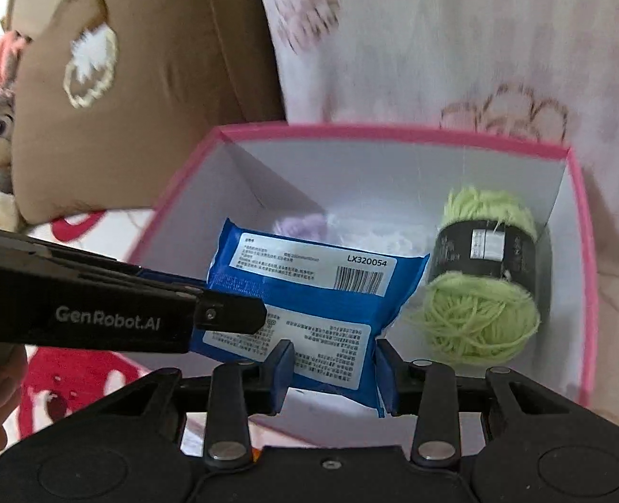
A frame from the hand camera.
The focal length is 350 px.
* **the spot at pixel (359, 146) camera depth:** 251 mm
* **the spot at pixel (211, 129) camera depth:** 301 mm
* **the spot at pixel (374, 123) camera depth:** 248 mm
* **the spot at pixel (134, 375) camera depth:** 302 mm
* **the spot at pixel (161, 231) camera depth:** 254 mm
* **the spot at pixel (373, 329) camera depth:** 136 mm
